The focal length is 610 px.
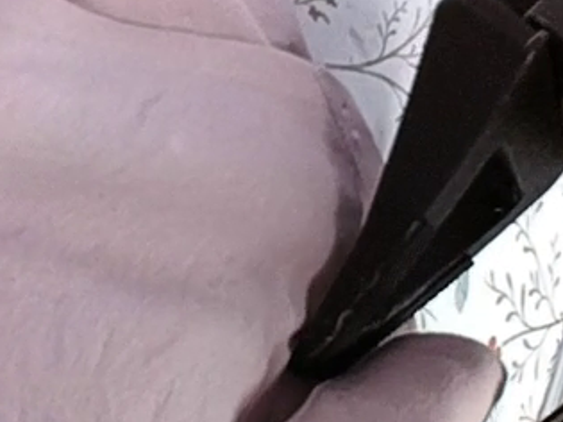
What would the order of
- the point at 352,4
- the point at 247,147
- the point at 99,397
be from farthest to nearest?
the point at 352,4, the point at 247,147, the point at 99,397

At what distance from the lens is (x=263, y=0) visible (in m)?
0.117

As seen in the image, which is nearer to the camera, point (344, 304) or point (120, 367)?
point (120, 367)

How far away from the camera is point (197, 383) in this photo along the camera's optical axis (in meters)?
0.092

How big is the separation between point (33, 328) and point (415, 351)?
7.5 cm

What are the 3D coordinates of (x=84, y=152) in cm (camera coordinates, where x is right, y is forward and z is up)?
(-2.9, 8.7, 0.9)

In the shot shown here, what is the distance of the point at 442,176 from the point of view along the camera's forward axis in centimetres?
9.7

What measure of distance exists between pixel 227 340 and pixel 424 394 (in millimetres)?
39

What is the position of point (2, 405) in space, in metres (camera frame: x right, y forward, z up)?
(-0.037, 0.072, -0.026)

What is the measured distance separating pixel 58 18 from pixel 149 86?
0.019 m

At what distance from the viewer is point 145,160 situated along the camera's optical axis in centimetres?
9.5

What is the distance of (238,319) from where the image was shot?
0.340ft

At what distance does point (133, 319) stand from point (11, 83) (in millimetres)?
39

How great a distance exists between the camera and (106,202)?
3.51 inches

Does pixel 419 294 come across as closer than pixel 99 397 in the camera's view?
No

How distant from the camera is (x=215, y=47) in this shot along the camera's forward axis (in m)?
0.105

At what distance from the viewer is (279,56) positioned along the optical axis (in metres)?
0.115

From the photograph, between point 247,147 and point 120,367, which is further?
point 247,147

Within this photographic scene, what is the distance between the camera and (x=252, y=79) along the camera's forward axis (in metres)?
0.111

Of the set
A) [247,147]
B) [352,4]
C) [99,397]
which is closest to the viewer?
[99,397]

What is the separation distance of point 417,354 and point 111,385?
63 millimetres

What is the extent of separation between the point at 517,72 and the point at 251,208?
0.052 m

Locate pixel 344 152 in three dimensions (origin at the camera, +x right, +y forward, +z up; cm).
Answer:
(1.3, 12.7, 1.2)
